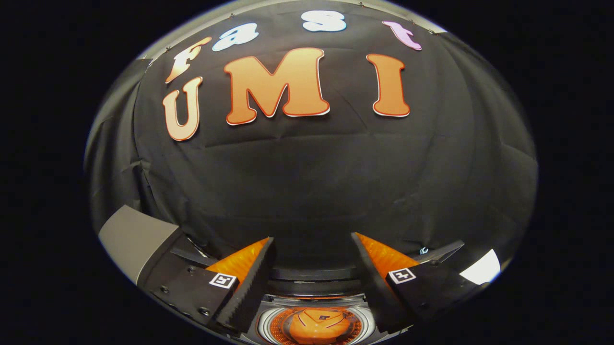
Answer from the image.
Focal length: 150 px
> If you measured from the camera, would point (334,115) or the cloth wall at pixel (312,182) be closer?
Point (334,115).
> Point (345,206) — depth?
666 millimetres.
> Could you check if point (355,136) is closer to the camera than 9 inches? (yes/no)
No.
